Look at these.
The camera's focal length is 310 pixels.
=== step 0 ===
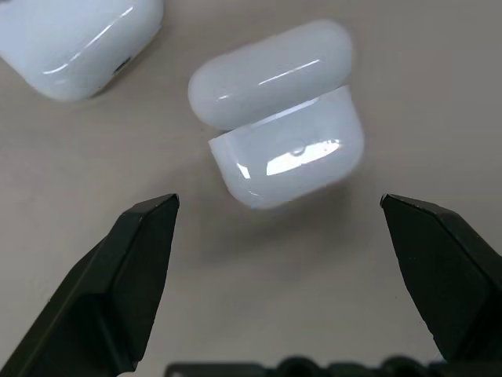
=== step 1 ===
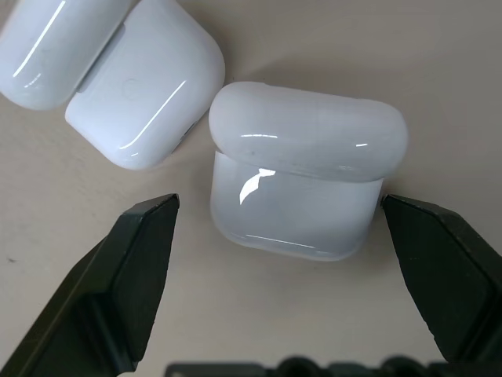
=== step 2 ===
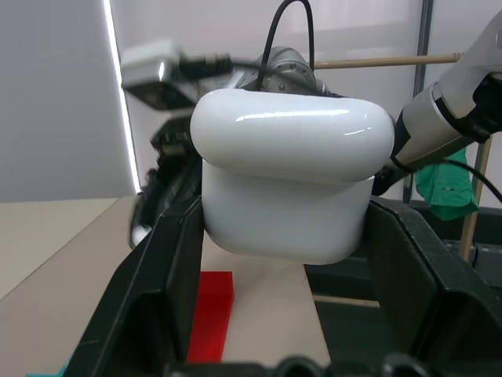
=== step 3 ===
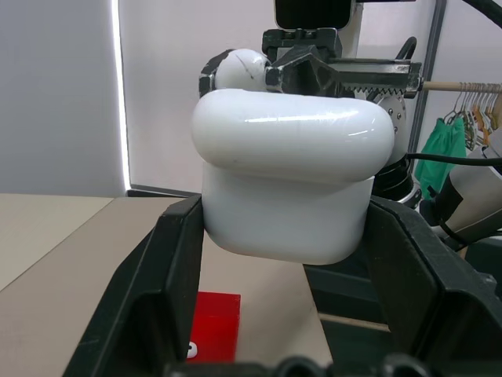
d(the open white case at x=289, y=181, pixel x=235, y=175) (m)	0.015
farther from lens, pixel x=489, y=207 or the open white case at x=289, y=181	pixel x=489, y=207
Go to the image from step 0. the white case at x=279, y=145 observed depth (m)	0.096
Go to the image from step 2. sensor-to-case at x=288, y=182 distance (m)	0.085
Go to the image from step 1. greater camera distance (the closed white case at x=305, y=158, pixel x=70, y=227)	pixel x=70, y=227
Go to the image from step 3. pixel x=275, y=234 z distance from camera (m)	0.092
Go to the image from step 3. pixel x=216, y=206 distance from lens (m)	0.092
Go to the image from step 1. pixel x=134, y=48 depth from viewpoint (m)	0.081
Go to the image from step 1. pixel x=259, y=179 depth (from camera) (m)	0.087
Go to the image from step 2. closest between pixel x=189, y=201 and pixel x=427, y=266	pixel x=427, y=266
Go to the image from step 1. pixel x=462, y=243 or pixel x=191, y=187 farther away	pixel x=191, y=187
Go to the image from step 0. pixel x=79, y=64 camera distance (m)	0.086
